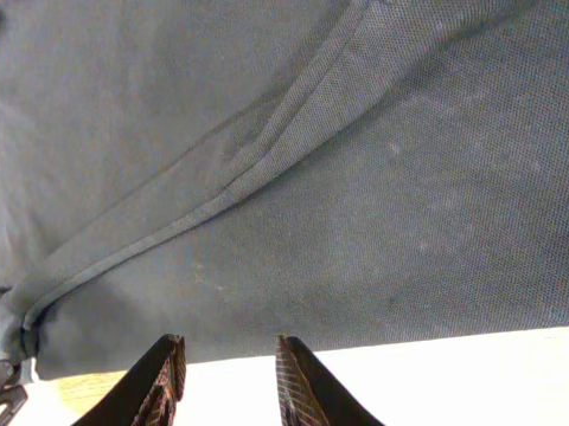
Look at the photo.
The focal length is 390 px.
How far ahead of the fingertips is the fabric at pixel (229, 173), measured along the gripper's pointing direction? No need to be exact. Use a full sentence.
Along where the gripper points, the separation between its tips and the fabric at pixel (229, 173) is 12cm.
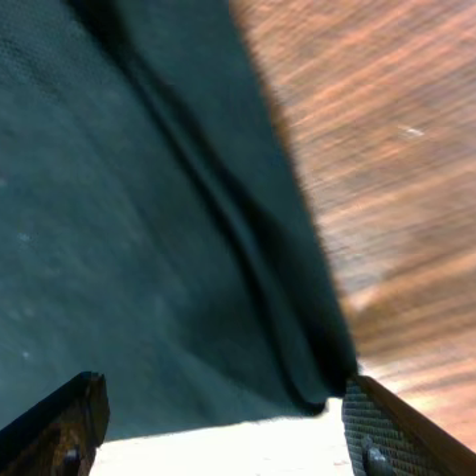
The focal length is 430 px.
How far ahead of the fingertips is the fabric at pixel (60, 232), measured along the gripper's pointing direction? No need to be exact. Use a full sentence.
Along where the gripper points, the separation between its tips and the fabric at pixel (60, 232) is 3cm.
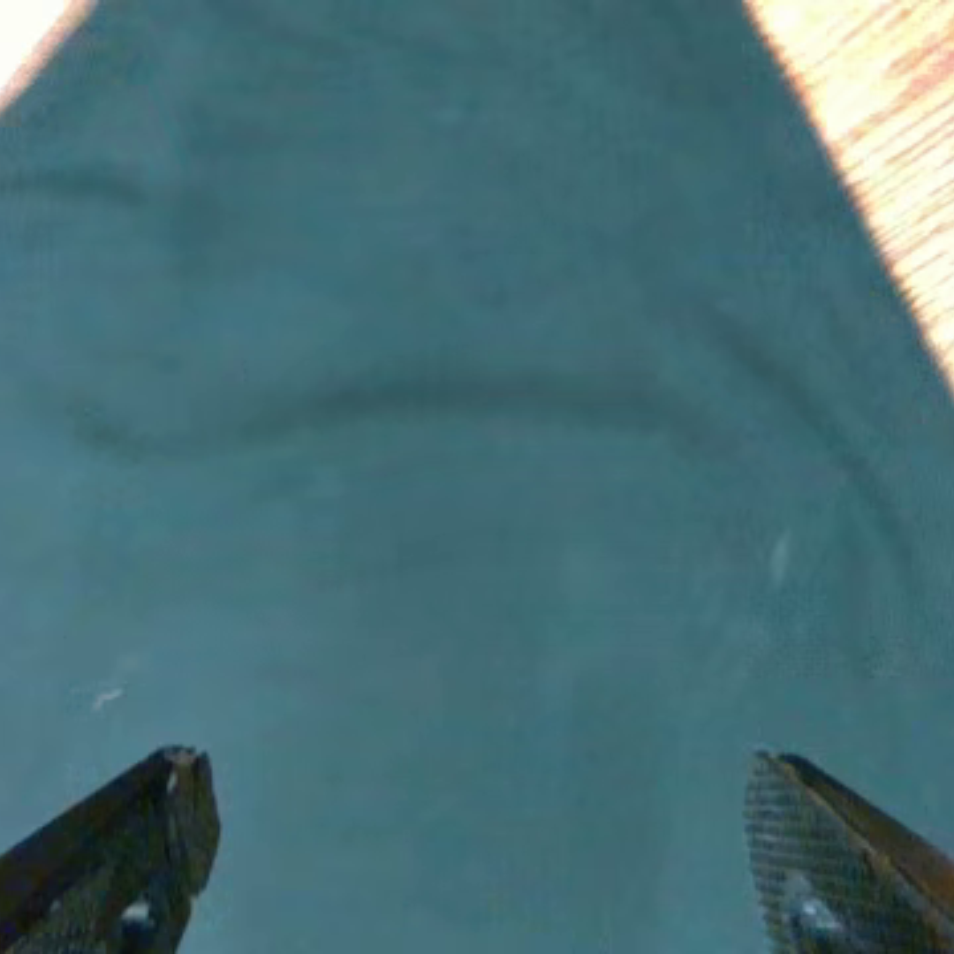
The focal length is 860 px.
How far ahead of the fingertips is the fabric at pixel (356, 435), measured along the gripper's pointing direction? No need to be exact. Use a full sentence.
Along where the gripper points, the separation between its tips and the fabric is 17cm.
